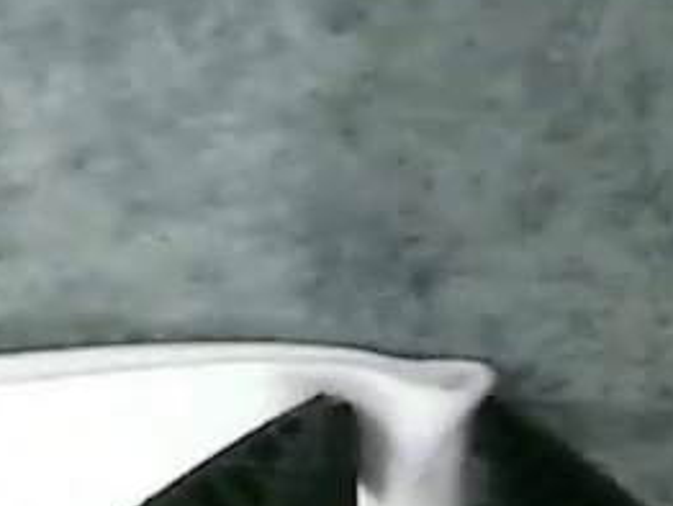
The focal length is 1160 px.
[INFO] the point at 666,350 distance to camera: 116 mm
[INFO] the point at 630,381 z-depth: 117 mm
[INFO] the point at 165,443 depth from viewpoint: 122 mm
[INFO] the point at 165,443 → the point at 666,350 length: 52 mm
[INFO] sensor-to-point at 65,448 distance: 123 mm
